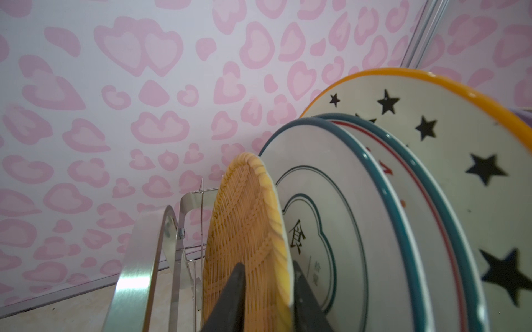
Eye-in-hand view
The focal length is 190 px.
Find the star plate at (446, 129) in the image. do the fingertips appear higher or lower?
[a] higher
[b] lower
b
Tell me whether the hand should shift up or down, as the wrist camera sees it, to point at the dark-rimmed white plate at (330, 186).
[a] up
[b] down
a
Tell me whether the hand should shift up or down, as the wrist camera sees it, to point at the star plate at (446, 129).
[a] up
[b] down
a
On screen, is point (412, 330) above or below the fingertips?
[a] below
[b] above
a
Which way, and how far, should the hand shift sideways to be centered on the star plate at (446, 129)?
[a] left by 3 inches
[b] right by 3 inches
b
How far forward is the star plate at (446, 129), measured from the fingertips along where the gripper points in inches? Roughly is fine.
1 inch
